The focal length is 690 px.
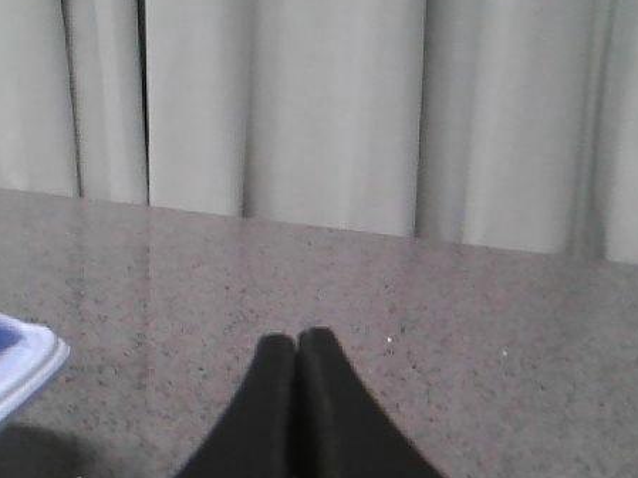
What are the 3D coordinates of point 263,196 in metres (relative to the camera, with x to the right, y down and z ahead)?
(-0.055, -0.043, 0.690)

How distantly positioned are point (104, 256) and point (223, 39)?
0.23m

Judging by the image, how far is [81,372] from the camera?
1.321 ft

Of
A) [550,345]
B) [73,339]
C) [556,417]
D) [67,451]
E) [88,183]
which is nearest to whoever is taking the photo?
[67,451]

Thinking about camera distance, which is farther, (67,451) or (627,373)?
(627,373)

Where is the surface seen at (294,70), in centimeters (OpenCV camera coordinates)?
(-2.3, -15.9, 64.7)

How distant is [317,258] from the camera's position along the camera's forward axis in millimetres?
587

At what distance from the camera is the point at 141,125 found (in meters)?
0.67

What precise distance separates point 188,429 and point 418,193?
0.36 m

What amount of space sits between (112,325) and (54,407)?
0.09 m

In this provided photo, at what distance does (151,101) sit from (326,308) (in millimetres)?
289

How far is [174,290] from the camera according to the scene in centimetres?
51.3

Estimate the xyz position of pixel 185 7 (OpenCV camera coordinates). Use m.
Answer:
(-0.121, -0.210, 0.618)

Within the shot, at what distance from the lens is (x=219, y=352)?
0.43 meters

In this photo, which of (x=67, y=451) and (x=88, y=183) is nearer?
(x=67, y=451)

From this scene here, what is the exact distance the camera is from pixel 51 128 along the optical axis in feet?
2.24

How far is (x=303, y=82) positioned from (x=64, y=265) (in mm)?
271

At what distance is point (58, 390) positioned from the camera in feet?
1.26

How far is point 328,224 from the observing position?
26.51 inches

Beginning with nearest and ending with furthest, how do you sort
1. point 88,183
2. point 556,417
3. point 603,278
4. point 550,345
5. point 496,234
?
point 556,417, point 550,345, point 603,278, point 496,234, point 88,183

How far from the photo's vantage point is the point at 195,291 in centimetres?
51.3

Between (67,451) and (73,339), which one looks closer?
(67,451)

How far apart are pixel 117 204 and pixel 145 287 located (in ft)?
0.65
